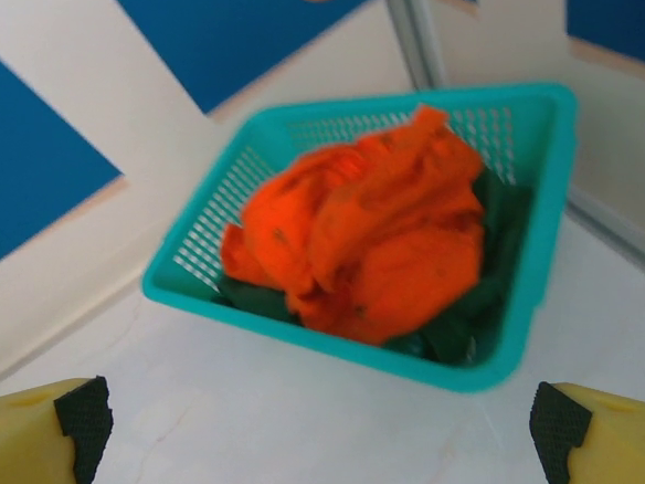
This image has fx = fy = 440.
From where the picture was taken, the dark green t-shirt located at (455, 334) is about 12.9 inches away.
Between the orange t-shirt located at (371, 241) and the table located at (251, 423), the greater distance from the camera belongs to the table.
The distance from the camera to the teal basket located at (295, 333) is 12.3 inches.
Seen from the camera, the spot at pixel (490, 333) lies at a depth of 12.7 inches.
